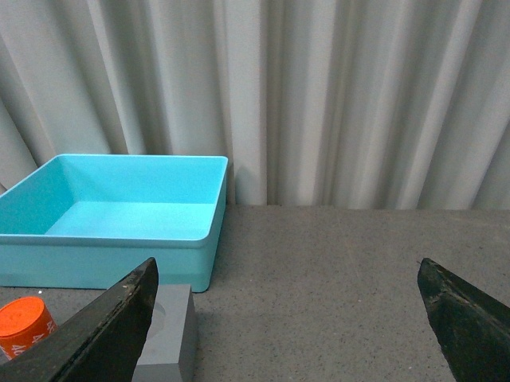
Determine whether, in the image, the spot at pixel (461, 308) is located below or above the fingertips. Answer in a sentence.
The spot at pixel (461, 308) appears below the fingertips in the image.

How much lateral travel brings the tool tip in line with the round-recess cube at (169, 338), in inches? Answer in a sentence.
The horizontal offset in the image from the tool tip to the round-recess cube at (169, 338) is 3 inches to the left.

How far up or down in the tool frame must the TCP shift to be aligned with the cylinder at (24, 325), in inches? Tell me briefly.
It's 7 inches down.

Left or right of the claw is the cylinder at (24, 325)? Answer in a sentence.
With the gripper as reference, the cylinder at (24, 325) sits to the left.

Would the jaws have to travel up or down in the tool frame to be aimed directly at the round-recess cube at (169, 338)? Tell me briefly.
Move down.

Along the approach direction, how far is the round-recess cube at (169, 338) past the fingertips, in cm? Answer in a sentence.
For the fingertips to be even with the round-recess cube at (169, 338), the arm must advance 11 centimeters.

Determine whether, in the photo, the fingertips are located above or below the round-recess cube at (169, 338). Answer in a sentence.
The fingertips appear above the round-recess cube at (169, 338) in the photo.

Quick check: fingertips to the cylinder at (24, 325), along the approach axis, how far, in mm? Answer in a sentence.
Along where the gripper points, the separation between its tips and the cylinder at (24, 325) is 116 millimeters.

